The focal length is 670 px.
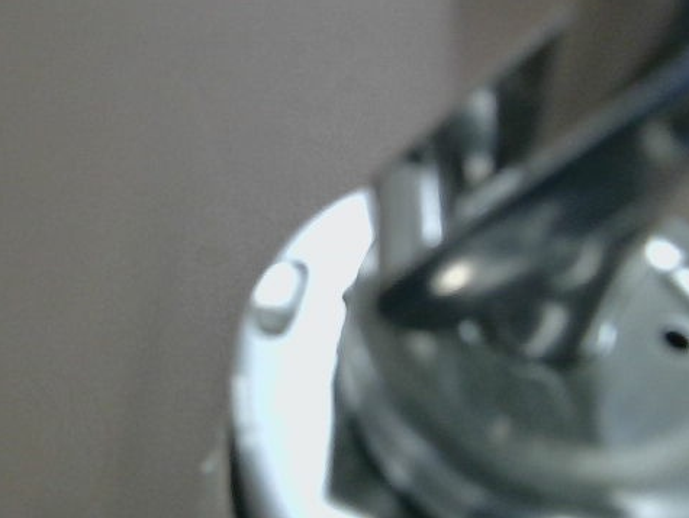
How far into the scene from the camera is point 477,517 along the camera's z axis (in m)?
0.133

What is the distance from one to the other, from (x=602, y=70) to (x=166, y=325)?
0.570ft

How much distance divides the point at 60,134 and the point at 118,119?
0.082 feet

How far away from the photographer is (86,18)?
32.1 centimetres

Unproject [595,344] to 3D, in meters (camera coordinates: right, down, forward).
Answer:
(0.053, 0.018, 0.147)

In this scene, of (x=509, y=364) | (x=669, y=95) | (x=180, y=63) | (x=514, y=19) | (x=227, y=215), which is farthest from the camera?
(x=514, y=19)

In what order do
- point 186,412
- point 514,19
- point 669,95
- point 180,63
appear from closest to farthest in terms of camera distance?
point 669,95 < point 186,412 < point 180,63 < point 514,19

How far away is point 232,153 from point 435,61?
0.115 meters

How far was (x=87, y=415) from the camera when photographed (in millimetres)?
215

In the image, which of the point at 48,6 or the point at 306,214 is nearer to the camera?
the point at 306,214

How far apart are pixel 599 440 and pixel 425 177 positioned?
0.206 ft

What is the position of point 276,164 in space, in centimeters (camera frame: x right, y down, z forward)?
(-2.9, -4.0, 28.2)

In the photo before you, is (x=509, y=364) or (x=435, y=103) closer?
(x=509, y=364)

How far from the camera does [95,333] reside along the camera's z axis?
9.08 inches

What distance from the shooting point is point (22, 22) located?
12.37 inches

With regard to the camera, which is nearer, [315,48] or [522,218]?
[522,218]

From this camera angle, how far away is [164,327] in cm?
23.5

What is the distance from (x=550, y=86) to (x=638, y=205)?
0.97 inches

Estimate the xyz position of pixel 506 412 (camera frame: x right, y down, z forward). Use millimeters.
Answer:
(33, 31, 140)

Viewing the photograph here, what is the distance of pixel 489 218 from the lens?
0.122 metres

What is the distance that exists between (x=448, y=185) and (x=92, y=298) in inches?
6.18

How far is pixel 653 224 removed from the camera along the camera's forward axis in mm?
123

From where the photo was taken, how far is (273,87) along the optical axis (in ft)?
1.008
